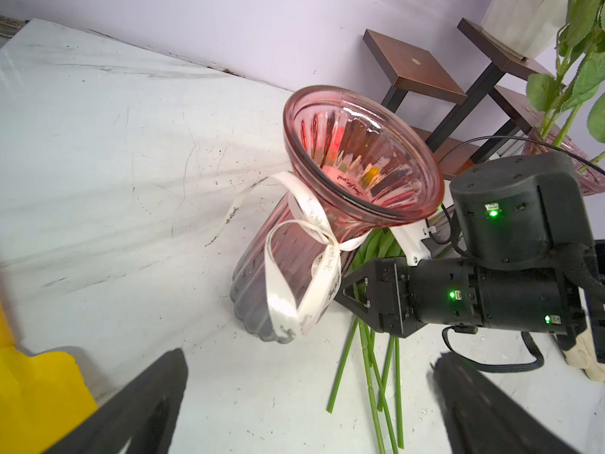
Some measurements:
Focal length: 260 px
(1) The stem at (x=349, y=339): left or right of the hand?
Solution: Right
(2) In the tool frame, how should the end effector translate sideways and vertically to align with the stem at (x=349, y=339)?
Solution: Right 4 centimetres; down 17 centimetres
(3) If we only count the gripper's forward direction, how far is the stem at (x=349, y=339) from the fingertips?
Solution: 15 centimetres
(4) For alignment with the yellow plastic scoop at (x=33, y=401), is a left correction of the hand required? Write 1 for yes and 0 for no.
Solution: 1
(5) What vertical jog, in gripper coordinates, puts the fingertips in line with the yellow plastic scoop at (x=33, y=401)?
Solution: Down 11 centimetres
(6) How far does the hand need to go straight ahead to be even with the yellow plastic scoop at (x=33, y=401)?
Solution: 5 centimetres
